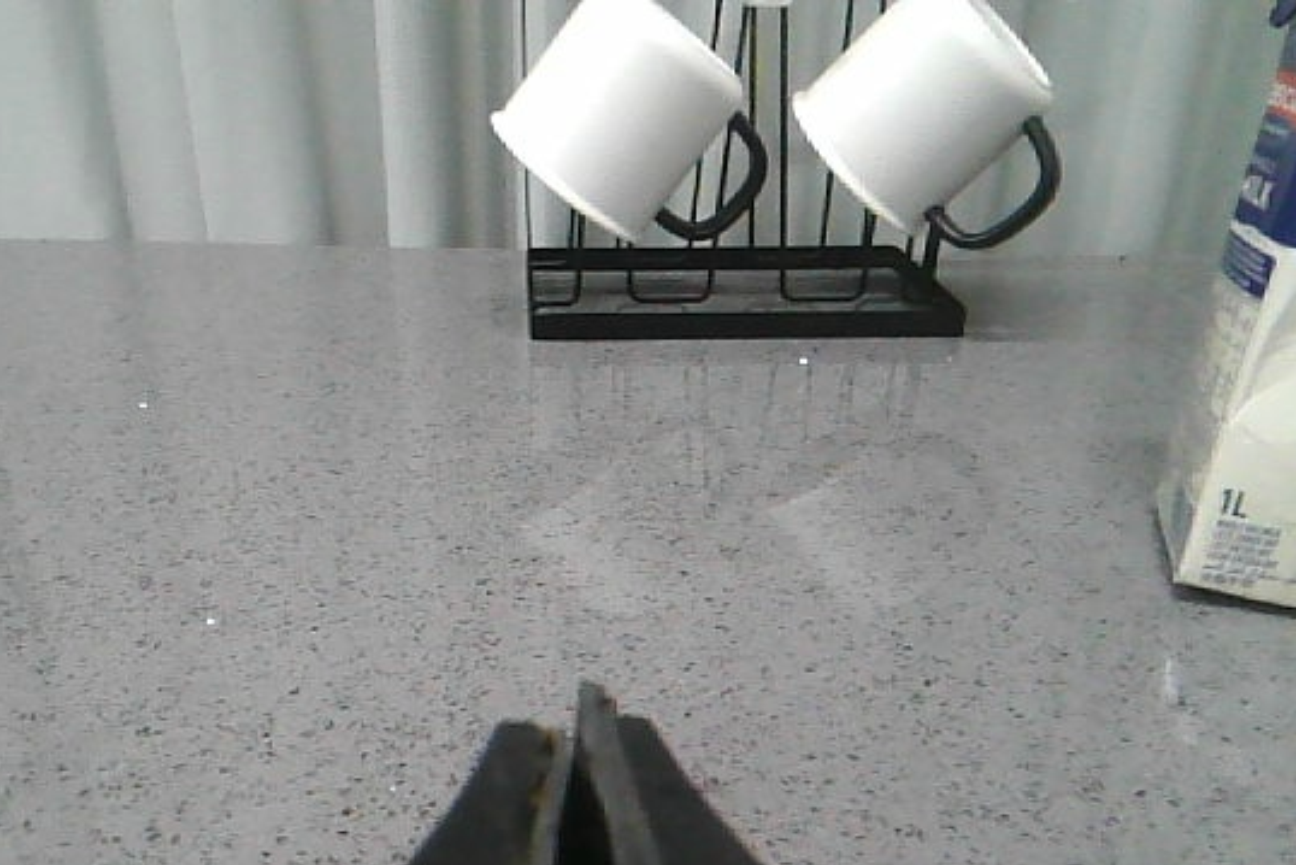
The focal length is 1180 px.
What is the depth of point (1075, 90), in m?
0.729
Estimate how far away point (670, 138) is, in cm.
53.6
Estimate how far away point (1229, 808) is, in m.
0.294
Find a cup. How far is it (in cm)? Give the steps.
Location: (627, 97)
Opposite edges: (579, 211), (710, 48)
Size in the image = sqrt((710 - 579)^2 + (211 - 48)^2) = 209 px
True size: about 8.9 cm
Distance from the camera = focal length * true size / size in the image = 1180 * 8.9 / 209 = 50.2 cm
